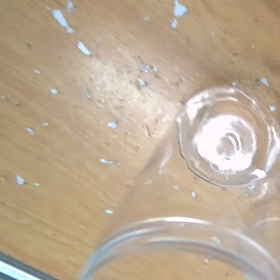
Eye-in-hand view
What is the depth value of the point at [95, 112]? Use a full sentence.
The distance between the lens and the point at [95, 112] is 21.1 cm.
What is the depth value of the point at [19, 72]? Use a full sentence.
The distance between the lens and the point at [19, 72] is 21.4 cm.
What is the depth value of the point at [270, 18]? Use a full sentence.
The distance between the lens and the point at [270, 18] is 16.1 cm.
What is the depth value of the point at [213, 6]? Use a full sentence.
The distance between the lens and the point at [213, 6] is 16.9 cm.
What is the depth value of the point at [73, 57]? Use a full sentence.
The distance between the lens and the point at [73, 57] is 20.2 cm.
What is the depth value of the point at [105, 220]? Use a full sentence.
The distance between the lens and the point at [105, 220] is 24.1 cm.
